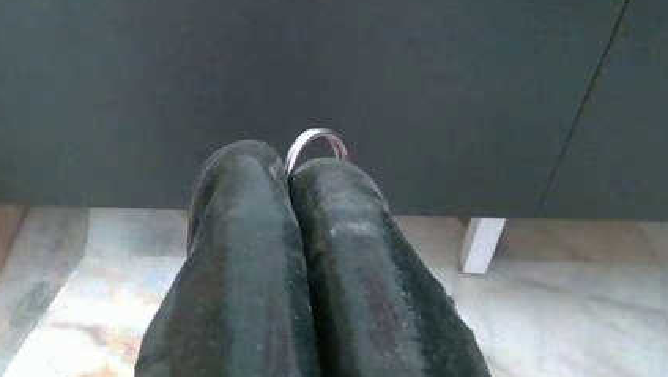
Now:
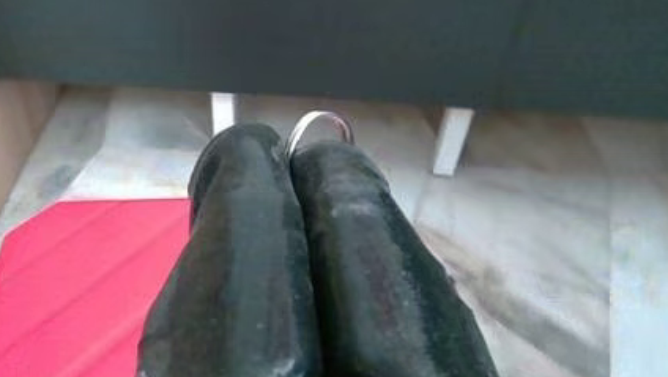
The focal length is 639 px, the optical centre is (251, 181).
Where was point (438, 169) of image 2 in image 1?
[469, 267]
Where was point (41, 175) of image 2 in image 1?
[15, 298]
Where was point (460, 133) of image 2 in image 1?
[496, 225]
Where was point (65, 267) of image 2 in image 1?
out of view
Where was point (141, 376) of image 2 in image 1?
on the gripper
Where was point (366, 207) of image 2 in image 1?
on the gripper
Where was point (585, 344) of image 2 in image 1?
out of view
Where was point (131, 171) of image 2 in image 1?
[118, 285]
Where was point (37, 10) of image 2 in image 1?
out of view
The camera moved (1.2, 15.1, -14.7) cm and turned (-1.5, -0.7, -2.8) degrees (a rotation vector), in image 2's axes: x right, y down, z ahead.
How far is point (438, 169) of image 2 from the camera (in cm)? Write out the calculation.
Same point in image 1: (469, 267)
Lens distortion: small
Corrected for the turn = (469, 267) rotated by (1.5, 0.7, 2.8) degrees = (473, 261)
Disparity in y = 261 - 169 = 92 px
Pixels from centre = 261 - 181 = 80 px
Depth = (focal length * move down - pixels from centre * move ahead) / disparity = (639 * 15.1 - 80 * (-14.7)) / 92 = (9648.9 - (-1176)) / 92 = 10824.9 / 92 = 117.7 cm
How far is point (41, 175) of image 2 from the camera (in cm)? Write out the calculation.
Same point in image 1: (15, 298)
Lens distortion: small
Corrected for the turn = (15, 298) rotated by (1.5, 0.7, 2.8) degrees = (20, 269)
Disparity in y = 269 - 175 = 94 px
Pixels from centre = 269 - 181 = 88 px
Depth = (focal length * move down - pixels from centre * move ahead) / disparity = (639 * 15.1 - 88 * (-14.7)) / 94 = (9648.9 - (-1293.6)) / 94 = 10942.5 / 94 = 116.4 cm
